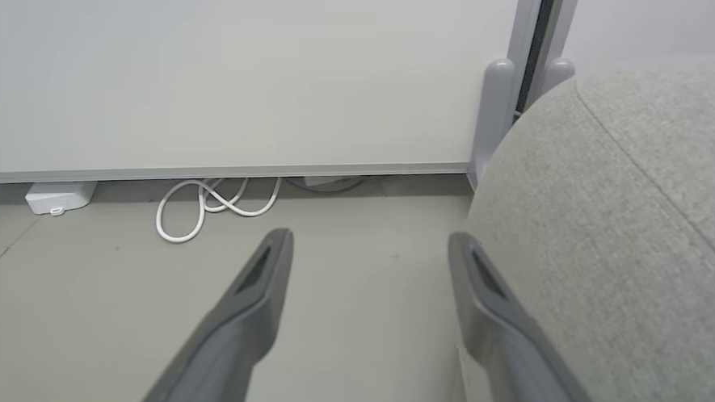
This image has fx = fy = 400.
* **range to the spot at (295,45):** 51.5 centimetres
* **the spot at (253,197) camera depth:** 69.3 centimetres
* **estimated depth of the spot at (94,224):** 65.2 centimetres
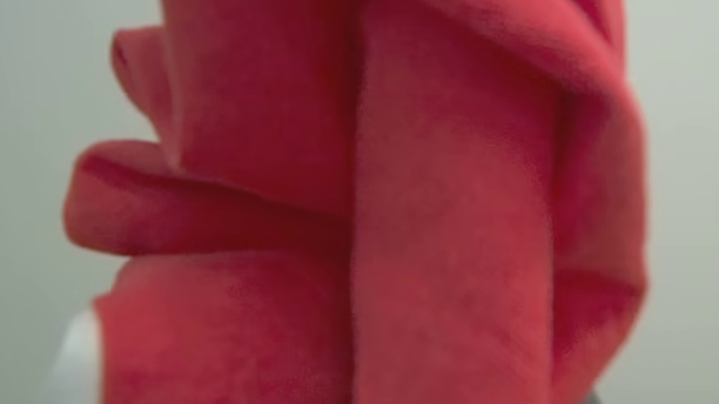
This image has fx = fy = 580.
* **range to the spot at (646,381):** 77.2 centimetres
* **the spot at (670,351) camera depth:** 76.5 centimetres
* **estimated depth of the spot at (13,139):** 52.3 centimetres
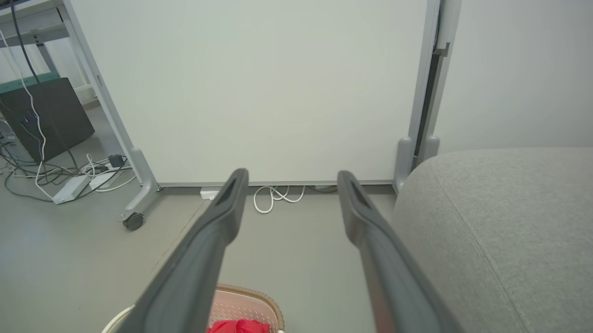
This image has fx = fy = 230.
* **range to the spot at (307,305):** 52.9 centimetres
* **the spot at (137,94) camera depth:** 72.1 centimetres
* **estimated depth of the spot at (277,156):** 78.4 centimetres
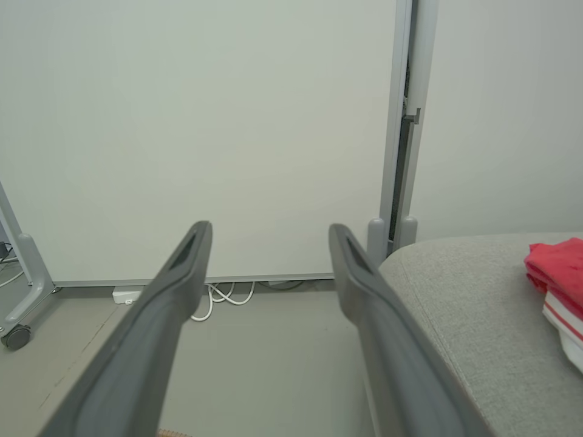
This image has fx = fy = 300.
* **range to the spot at (514,281):** 33.9 centimetres
* **the spot at (530,210) camera depth:** 74.3 centimetres
* **estimated depth of the spot at (538,190):** 71.7 centimetres
